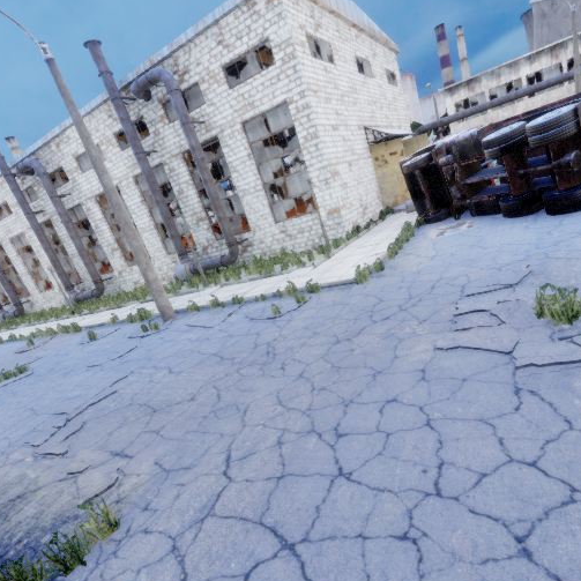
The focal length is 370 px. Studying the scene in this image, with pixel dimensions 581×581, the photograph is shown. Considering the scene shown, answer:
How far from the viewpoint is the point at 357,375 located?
538 cm

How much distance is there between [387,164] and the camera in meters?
23.8

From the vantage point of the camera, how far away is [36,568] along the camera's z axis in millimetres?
3581

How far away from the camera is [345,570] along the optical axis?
2.62 meters

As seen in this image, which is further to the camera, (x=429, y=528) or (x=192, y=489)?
(x=192, y=489)

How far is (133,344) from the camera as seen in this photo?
12119mm

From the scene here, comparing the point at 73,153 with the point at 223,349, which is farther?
the point at 73,153

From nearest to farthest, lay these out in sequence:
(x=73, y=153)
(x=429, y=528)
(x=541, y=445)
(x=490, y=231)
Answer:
(x=429, y=528)
(x=541, y=445)
(x=490, y=231)
(x=73, y=153)

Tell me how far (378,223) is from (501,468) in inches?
756

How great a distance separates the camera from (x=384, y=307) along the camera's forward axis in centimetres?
779

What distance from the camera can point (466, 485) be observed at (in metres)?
2.94

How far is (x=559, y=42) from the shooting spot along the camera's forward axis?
4154 centimetres

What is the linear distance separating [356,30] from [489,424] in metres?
26.8

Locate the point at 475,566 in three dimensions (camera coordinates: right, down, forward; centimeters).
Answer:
(128, 191, 231)

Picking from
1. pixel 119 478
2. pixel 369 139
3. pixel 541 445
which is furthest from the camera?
pixel 369 139

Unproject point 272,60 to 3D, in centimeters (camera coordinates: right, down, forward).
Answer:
(-100, -1398, 2411)

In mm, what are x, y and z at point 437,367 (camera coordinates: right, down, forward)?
(2022, 1070, 4852)

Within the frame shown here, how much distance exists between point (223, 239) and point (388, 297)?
1598cm

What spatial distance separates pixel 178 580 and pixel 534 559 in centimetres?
281

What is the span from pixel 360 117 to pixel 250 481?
22749 millimetres

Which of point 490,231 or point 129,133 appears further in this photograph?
point 129,133

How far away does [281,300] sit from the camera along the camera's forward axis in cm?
1133

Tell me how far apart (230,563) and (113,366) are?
8.47 meters
